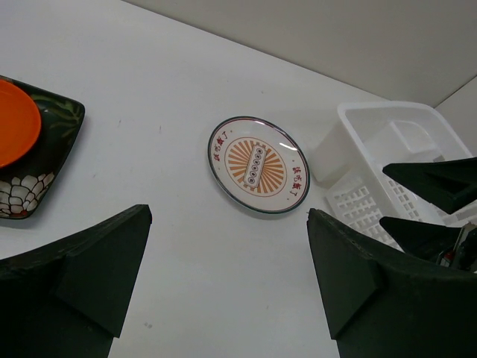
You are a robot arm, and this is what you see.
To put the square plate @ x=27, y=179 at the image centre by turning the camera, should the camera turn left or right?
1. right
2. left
2.
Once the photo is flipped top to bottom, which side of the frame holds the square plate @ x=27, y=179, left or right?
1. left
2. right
1.
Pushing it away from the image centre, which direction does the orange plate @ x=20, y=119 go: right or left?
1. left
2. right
1.
